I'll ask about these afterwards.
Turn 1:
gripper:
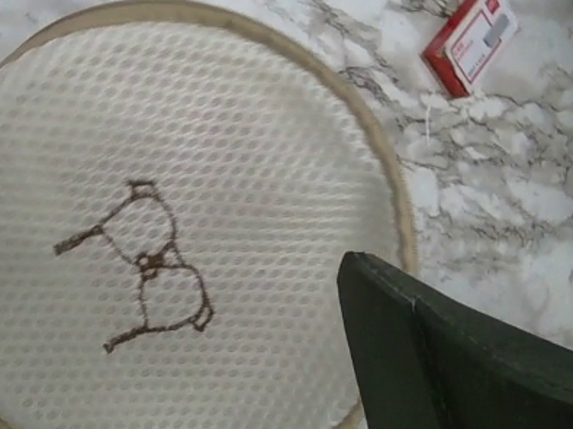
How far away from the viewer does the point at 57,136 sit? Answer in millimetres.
About 182 mm.
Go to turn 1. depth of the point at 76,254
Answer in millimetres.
About 193 mm.
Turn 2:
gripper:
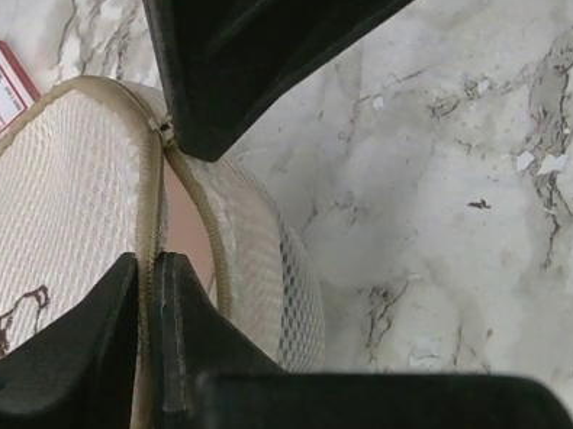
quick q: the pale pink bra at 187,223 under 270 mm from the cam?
Yes.
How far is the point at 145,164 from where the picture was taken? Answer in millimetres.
About 159 mm.
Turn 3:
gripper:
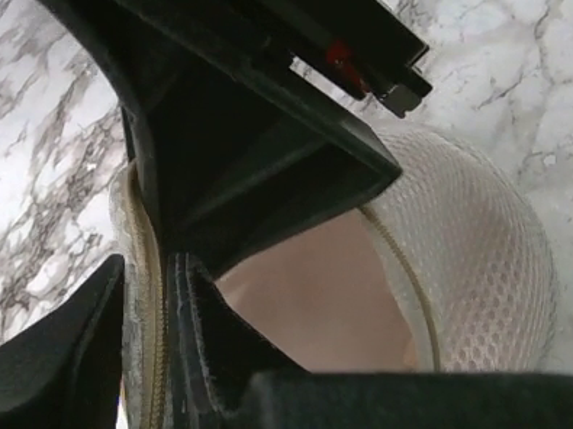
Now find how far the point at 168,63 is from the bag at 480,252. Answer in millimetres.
About 148 mm.
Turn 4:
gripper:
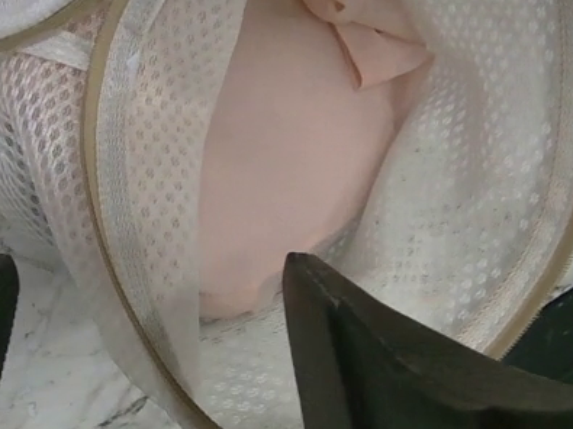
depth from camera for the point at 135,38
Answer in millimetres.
About 152 mm.
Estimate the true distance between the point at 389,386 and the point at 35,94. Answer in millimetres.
About 114 mm.
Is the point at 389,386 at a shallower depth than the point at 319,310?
Yes.
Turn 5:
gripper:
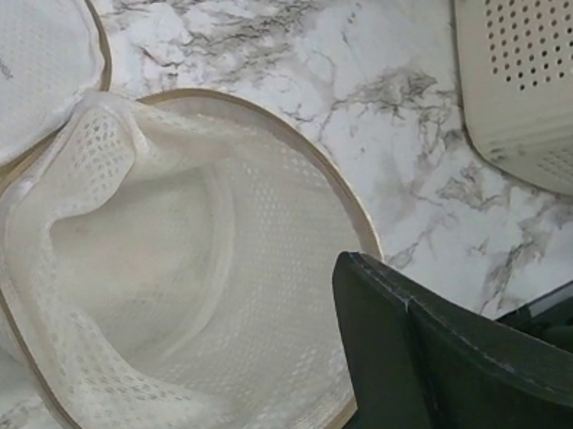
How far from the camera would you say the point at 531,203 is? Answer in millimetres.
About 630 mm.
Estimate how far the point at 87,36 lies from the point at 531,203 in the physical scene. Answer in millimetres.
About 466 mm.
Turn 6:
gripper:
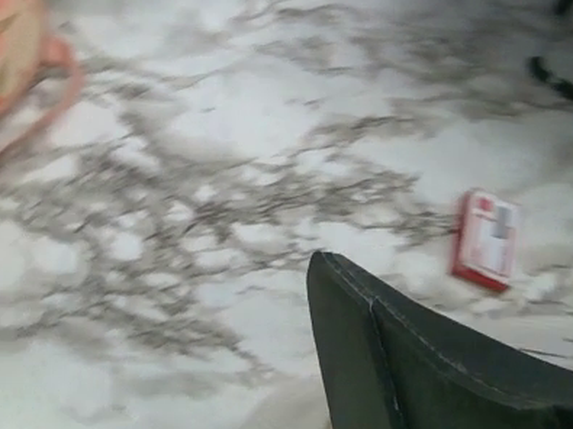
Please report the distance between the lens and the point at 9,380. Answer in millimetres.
About 333 mm.
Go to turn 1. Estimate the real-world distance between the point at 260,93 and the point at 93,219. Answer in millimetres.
About 67 mm.
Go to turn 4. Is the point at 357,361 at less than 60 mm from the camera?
No.
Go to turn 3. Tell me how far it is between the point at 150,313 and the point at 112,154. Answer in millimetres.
About 337 mm.
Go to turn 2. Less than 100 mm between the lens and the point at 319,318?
No.
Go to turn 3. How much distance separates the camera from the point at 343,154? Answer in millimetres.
About 155 mm.
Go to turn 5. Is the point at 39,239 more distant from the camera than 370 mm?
No.
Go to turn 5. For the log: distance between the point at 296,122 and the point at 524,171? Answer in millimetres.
About 246 mm.
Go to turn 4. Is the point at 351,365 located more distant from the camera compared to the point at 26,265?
No.
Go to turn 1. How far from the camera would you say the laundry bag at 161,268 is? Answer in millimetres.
About 203 mm.
